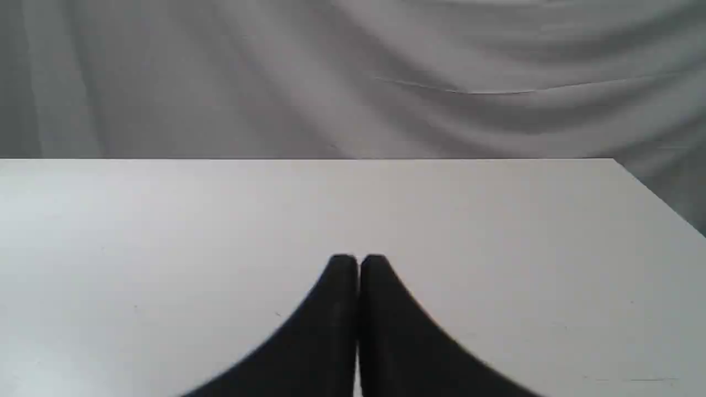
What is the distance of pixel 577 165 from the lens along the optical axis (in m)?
0.719

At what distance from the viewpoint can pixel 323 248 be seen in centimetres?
49.6

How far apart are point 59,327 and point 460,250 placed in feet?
1.172

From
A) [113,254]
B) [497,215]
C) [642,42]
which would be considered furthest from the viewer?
[642,42]

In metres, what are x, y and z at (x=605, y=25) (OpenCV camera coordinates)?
(0.414, -0.269, 0.830)

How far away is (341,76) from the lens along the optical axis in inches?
34.44

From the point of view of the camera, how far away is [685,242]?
1.768 feet

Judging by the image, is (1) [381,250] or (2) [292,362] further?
(1) [381,250]

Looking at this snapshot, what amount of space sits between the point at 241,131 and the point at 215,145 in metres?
0.058

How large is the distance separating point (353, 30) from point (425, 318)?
0.811 meters

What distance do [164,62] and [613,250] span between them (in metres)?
0.759

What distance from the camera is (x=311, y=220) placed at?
1.783 feet

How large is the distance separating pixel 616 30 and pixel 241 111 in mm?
664

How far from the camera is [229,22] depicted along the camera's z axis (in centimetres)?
84.6

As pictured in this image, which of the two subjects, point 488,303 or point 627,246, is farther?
point 627,246

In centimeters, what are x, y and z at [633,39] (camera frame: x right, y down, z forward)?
(47.0, -24.9, 84.5)

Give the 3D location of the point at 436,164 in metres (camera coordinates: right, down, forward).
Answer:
(0.112, -0.031, 0.700)

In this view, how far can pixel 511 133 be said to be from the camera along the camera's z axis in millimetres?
909

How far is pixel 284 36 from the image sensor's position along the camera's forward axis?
85.2 centimetres

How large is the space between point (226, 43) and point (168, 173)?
32.6 centimetres

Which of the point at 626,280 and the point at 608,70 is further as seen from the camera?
the point at 608,70

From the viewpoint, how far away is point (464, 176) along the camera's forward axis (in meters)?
0.666

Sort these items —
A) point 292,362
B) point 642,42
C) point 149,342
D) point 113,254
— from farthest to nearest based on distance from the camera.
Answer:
point 642,42 > point 113,254 > point 149,342 > point 292,362
